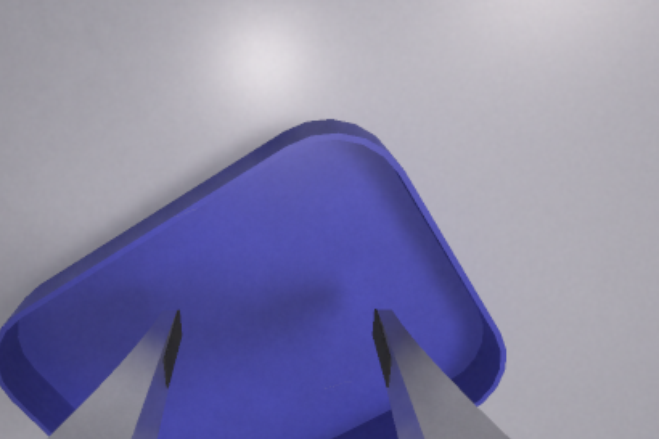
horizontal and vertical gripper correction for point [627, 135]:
Right 0.122 metres, up 0.057 metres.
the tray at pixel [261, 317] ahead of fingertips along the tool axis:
0.021 metres.
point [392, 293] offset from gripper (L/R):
Right 0.044 metres.
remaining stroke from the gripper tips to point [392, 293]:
0.022 metres.
